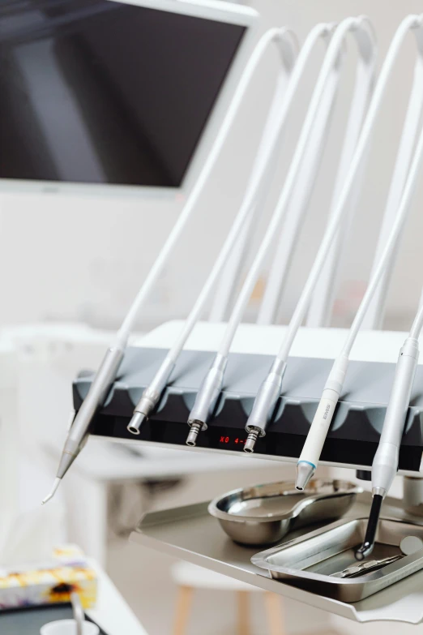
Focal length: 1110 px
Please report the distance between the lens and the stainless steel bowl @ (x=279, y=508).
1.563 metres.
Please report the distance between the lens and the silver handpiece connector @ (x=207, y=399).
1.355 metres.
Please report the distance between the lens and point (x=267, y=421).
1.329 metres.
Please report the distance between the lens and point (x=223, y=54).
2.009 metres.
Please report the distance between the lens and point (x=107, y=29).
1.890 metres.
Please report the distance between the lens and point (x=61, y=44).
1.882 metres.
